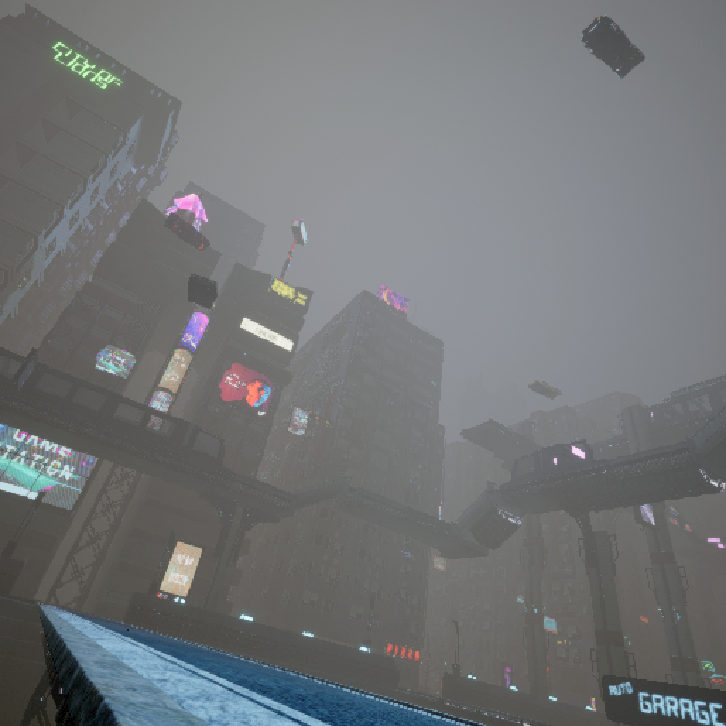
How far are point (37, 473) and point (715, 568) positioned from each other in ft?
329

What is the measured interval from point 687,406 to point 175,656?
206 ft

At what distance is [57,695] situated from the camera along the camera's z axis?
10.2 meters

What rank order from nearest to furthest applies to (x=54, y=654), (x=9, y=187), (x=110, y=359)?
(x=54, y=654)
(x=110, y=359)
(x=9, y=187)

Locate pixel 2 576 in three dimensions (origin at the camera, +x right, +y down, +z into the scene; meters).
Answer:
(-23.69, 13.99, 28.71)

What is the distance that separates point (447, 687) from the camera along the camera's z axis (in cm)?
4493

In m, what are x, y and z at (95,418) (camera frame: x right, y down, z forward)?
(-21.63, 4.47, 35.29)

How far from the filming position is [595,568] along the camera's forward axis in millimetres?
42781

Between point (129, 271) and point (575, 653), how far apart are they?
8258 centimetres

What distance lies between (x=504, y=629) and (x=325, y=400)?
53.0 meters

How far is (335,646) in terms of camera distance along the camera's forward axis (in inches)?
1559

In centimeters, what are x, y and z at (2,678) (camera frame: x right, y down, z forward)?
(-2195, 1911, 2682)

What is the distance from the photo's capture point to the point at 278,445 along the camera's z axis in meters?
74.8

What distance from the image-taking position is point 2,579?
28.8 meters

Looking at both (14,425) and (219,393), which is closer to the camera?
(14,425)

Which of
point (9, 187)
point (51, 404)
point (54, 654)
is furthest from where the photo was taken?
point (9, 187)

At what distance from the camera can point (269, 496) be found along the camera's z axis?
41127 millimetres

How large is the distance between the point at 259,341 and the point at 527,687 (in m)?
68.4

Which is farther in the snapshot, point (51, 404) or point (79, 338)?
point (79, 338)

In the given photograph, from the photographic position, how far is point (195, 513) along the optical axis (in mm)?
47494

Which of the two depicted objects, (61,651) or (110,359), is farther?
(110,359)

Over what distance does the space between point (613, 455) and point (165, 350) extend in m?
64.1

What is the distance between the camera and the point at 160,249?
55.8 metres
